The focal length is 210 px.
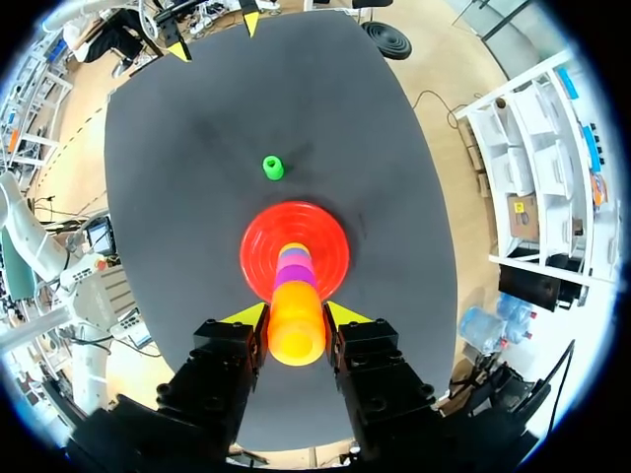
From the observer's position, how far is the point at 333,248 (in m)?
0.31

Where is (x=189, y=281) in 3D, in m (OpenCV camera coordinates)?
(-0.204, 0.092, 0.327)

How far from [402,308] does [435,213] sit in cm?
19.1

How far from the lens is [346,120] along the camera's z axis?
12.70 inches

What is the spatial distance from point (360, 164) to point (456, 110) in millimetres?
1490

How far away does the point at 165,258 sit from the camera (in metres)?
0.32

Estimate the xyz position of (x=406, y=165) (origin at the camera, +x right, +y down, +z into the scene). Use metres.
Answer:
(0.185, -0.117, 0.329)

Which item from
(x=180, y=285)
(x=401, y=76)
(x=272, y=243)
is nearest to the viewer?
(x=272, y=243)

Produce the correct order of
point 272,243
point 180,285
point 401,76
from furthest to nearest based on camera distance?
1. point 401,76
2. point 180,285
3. point 272,243

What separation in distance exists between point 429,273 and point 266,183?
13.35 inches

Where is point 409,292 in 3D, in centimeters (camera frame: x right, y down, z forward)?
(19.9, 11.7, 34.3)

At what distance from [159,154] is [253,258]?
0.28 metres

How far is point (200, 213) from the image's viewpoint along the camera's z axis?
323 mm

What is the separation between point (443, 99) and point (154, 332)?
1928 mm

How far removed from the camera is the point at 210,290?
329 mm

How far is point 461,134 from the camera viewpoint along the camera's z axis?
1048mm

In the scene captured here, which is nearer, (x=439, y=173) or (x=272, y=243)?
(x=272, y=243)

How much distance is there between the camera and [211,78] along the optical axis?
1.007 ft

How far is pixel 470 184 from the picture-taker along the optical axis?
108.0cm

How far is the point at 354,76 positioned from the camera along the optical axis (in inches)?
12.48

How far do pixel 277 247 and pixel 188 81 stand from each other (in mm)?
395

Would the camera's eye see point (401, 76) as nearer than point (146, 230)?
No
